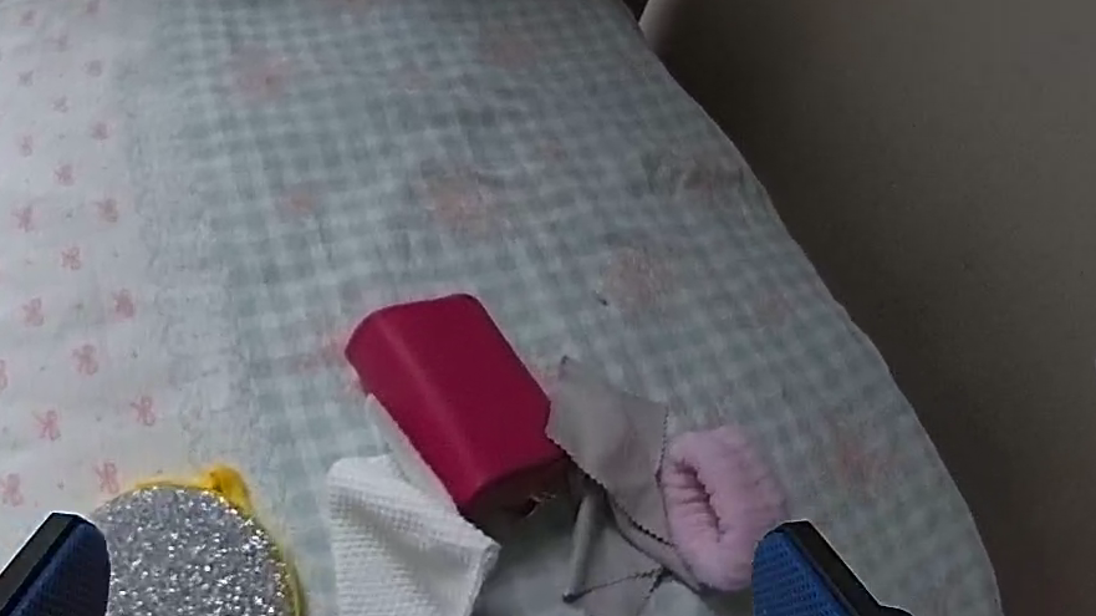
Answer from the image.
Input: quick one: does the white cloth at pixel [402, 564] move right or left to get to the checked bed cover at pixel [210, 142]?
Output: Left.
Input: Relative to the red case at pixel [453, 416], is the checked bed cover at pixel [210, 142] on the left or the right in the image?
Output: Left.
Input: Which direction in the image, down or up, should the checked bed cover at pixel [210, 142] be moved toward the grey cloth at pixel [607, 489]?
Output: Down.
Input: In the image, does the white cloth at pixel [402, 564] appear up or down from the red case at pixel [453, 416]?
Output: Down.
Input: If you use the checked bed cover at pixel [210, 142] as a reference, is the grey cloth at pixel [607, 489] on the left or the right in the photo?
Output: Right.
